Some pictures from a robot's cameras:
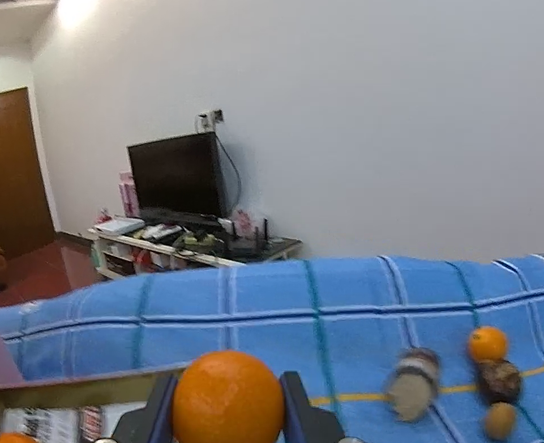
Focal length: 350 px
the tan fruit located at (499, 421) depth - 7 in
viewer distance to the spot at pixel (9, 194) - 127 in
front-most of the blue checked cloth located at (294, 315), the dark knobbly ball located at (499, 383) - The dark knobbly ball
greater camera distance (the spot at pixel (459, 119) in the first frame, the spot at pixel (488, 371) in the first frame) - The spot at pixel (459, 119) in the first frame
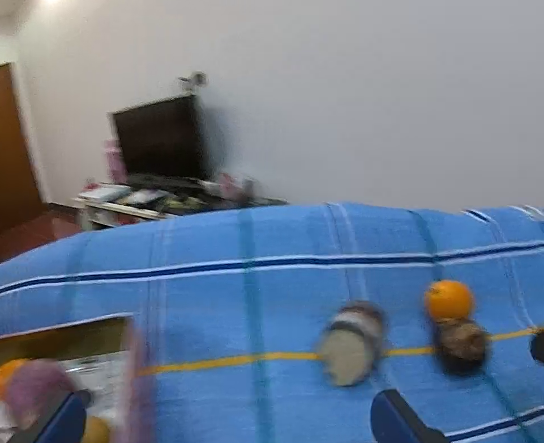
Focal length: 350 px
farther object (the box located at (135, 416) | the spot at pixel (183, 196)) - The spot at pixel (183, 196)
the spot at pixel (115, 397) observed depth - 7 in
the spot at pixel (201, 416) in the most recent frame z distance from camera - 7 in
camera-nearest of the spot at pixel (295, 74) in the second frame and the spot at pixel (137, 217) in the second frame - The spot at pixel (295, 74) in the second frame
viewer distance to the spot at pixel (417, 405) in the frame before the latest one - 8 in
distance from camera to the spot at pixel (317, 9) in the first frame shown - 50 in
